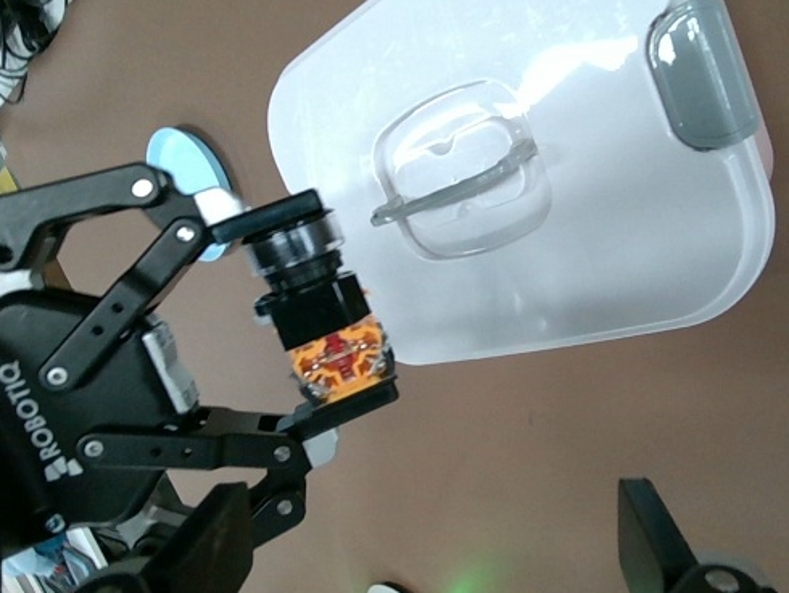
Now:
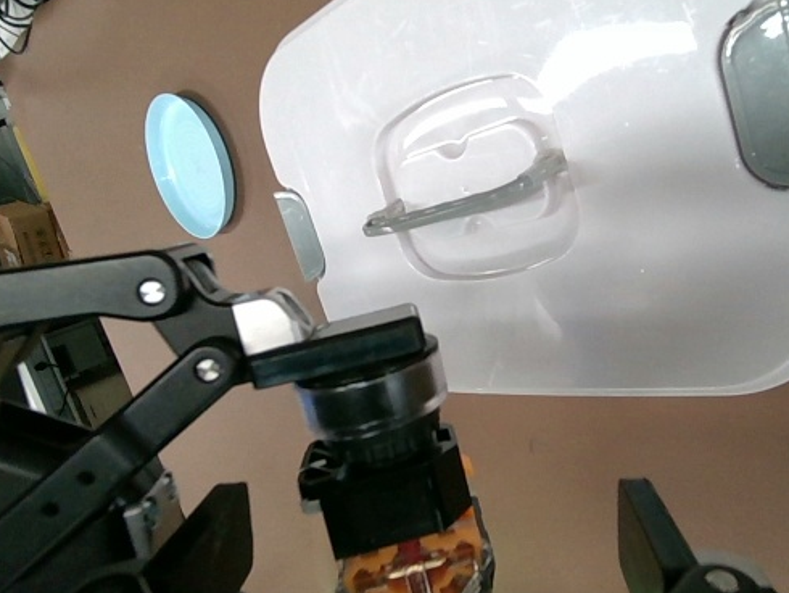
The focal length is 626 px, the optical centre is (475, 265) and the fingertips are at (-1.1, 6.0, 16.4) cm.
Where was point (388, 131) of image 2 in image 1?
[385, 137]
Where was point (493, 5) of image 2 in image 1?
[466, 25]
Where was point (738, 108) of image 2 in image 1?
[665, 91]
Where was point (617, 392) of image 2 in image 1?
[590, 339]
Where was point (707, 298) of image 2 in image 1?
[657, 248]
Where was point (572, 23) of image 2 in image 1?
[531, 34]
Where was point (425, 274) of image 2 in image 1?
[424, 257]
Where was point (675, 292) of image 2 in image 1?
[631, 247]
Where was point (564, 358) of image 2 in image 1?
[545, 316]
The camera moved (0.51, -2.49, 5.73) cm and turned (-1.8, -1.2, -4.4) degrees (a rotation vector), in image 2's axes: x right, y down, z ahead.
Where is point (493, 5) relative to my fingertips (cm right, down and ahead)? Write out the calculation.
Same point in image 1: (466, 25)
Lens distortion: small
With the camera's turn undone = (466, 25) rotated by (1.8, 1.2, 4.4) degrees = (499, 3)
Parallax in x = 499 - 493 = 6 px, too small to triangulate
Estimated depth: about 27.8 cm
Right of the camera = (x - centre x) * depth / focal length = (493 - 475) * 27.8 / 626 = 0.8 cm
Down from the camera = (y - centre y) * depth / focal length = (5 - 265) * 27.8 / 626 = -11.5 cm
From the fingertips = (right, down, depth) - fingertips = (0.8, -11.5, 27.8) - (-1.1, 6.0, 16.4) = (1.9, -17.5, 11.4) cm
Between the fingers? no
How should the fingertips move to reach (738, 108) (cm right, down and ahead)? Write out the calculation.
Same point in image 1: (665, 91)
Lens distortion: small
With the camera's turn undone = (665, 91) rotated by (1.8, 1.2, 4.4) degrees = (695, 84)
Parallax in x = 695 - 738 = -43 px
Pixels from centre = 695 - 475 = 220 px
Depth = (focal length * move right - pixels from centre * move ahead) / parallax = (626 * 0.51 - 220 * 5.73) / (-43) = (319.26 - 1260.6) / (-43) = -941.34 / (-43) = 21.9 cm
Right of the camera = (x - centre x) * depth / focal length = (738 - 475) * 21.9 / 626 = 9.2 cm
Down from the camera = (y - centre y) * depth / focal length = (108 - 265) * 21.9 / 626 = -5.5 cm
From the fingertips = (right, down, depth) - fingertips = (9.2, -5.5, 21.9) - (-1.1, 6.0, 16.4) = (10.3, -11.5, 5.5) cm
Between the fingers? no
